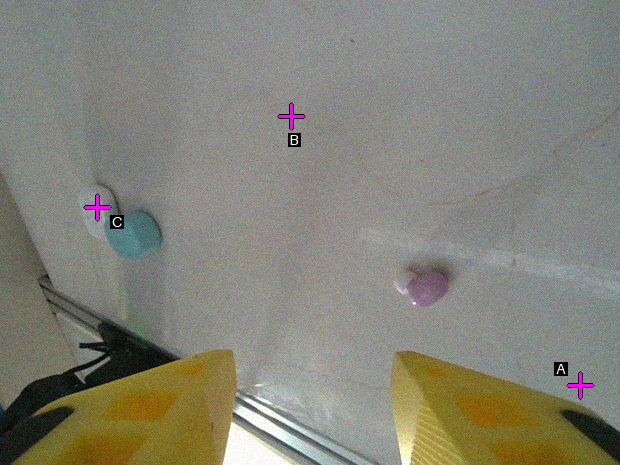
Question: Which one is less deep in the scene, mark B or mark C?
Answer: Pretty sure it's mark B.

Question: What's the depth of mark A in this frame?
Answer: About 173 mm from the camera.

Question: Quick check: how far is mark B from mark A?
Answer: 193 mm

